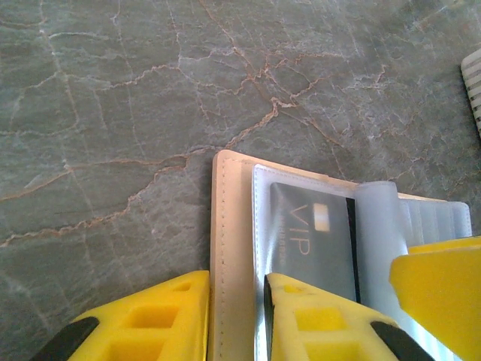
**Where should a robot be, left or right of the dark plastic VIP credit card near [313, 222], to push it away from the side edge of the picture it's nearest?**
right

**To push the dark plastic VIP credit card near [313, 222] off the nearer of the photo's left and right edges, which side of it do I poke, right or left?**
left

